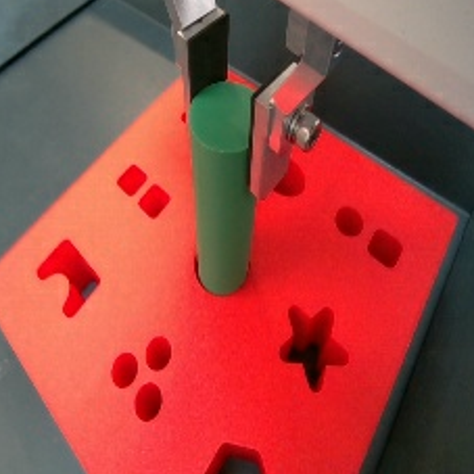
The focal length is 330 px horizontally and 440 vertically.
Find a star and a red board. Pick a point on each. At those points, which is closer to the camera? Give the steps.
Star: pixel (312, 345), depth ≈ 22.5 cm
Red board: pixel (297, 370), depth ≈ 18.0 cm
Compare the depths: 18.0 < 22.5
Closer to the camera: red board
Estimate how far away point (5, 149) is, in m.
0.342
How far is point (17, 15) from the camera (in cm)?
41.2
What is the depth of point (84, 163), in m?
0.326
